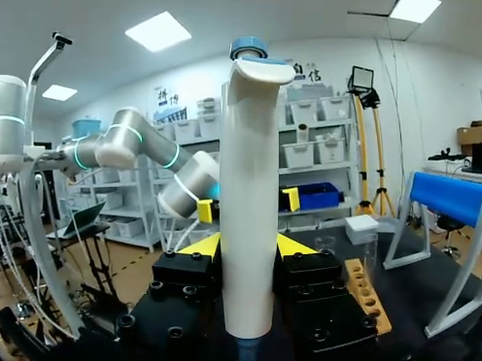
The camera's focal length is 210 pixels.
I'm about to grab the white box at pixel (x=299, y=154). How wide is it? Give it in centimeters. 26.0 cm
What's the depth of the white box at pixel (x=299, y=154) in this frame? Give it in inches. 73.9 in
